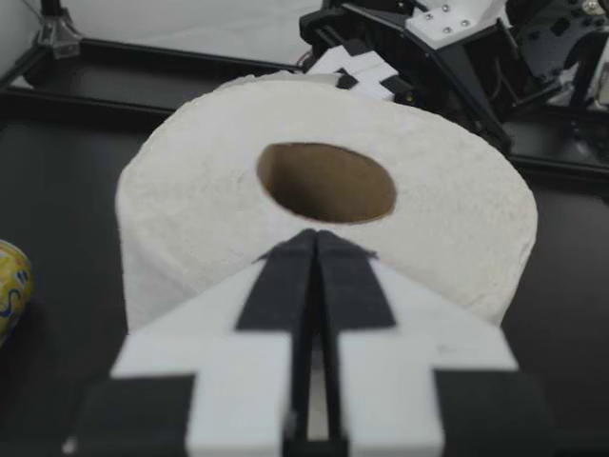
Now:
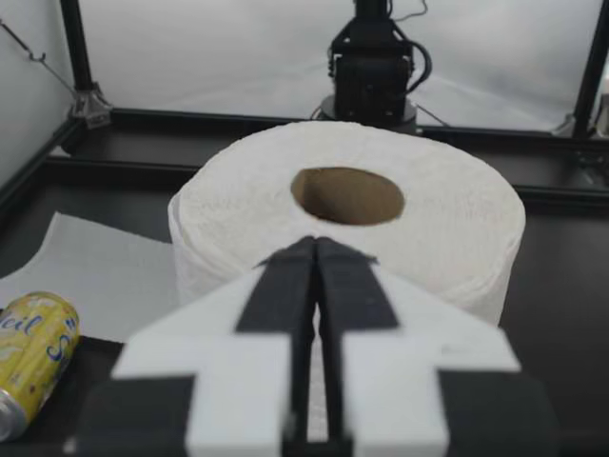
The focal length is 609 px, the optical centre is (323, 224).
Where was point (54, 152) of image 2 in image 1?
[15, 83]
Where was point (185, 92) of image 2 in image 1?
[162, 26]
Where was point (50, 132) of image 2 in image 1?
[13, 60]
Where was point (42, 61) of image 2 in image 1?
out of view
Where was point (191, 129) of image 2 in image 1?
[167, 68]
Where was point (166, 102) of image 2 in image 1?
[142, 35]
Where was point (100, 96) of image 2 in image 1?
[69, 24]
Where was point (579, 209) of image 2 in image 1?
[570, 183]
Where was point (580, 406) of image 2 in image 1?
[558, 395]
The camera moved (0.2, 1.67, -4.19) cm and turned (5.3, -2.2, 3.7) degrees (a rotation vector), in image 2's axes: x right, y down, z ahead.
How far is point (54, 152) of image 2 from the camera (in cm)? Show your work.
Same point in image 1: (15, 83)
Lens distortion: small
Without the rotation = (15, 83) rotated by (-5.3, 2.2, -3.7) degrees = (42, 162)
Shift in x = 42 - 54 = -12 px
Pixels from centre = 42 - 323 = -281 px
Depth = (focal length * move right - pixels from centre * move ahead) / shift = (609 * 0.2 - (-281) * (-4.19)) / (-12) = (121.8 - 1177.39) / (-12) = -1055.59 / (-12) = 88.0 cm
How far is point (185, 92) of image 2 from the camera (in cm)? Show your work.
Same point in image 1: (162, 26)
Lens distortion: small
Without the rotation = (162, 26) rotated by (-5.3, 2.2, -3.7) degrees = (180, 98)
Shift in y = 98 - 92 = 6 px, too small to triangulate
Depth by eye ~ 100.6 cm
